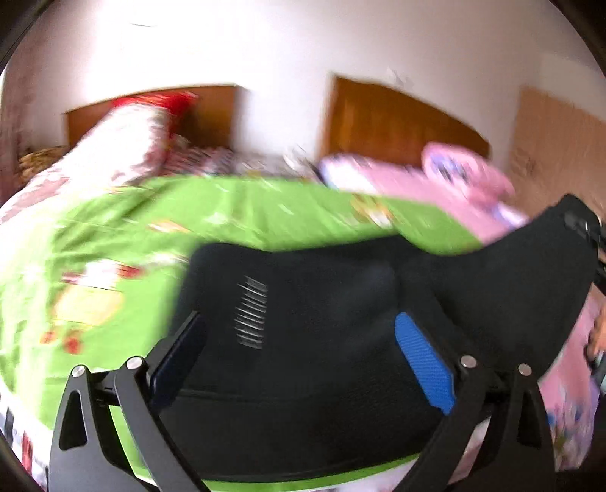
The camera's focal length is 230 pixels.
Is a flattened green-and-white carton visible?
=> no
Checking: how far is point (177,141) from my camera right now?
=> around 1.191 metres
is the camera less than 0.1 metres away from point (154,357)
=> yes
